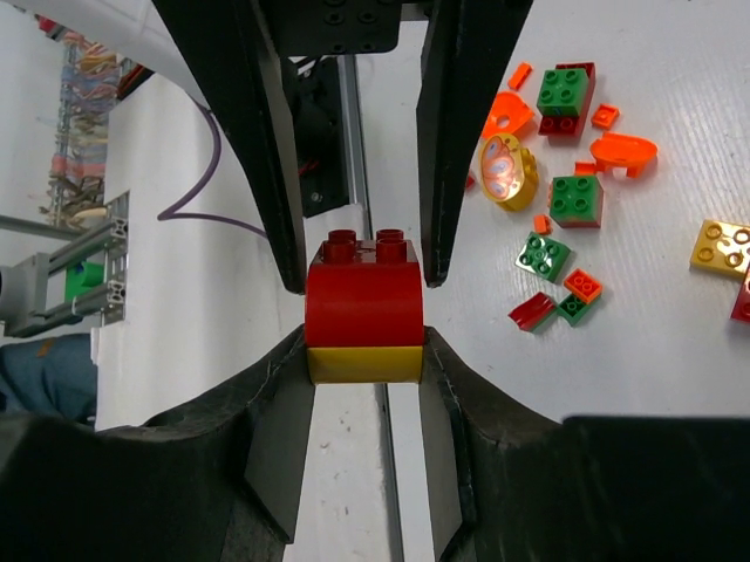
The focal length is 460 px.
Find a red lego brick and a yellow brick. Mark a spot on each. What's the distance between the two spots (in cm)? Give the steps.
Red lego brick: pixel (363, 303), depth ≈ 12.8 cm
Yellow brick: pixel (329, 363), depth ≈ 13.0 cm
Difference in the image plane ≈ 2.0 cm
Depth difference = 13.0 - 12.8 = 0.2 cm
Straight-line distance = √(difference in the image plane² + depth difference²) = √(2.0² + 0.2²) = 2.0 cm
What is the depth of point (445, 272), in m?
0.141
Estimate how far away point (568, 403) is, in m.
0.364
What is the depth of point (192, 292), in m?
0.686
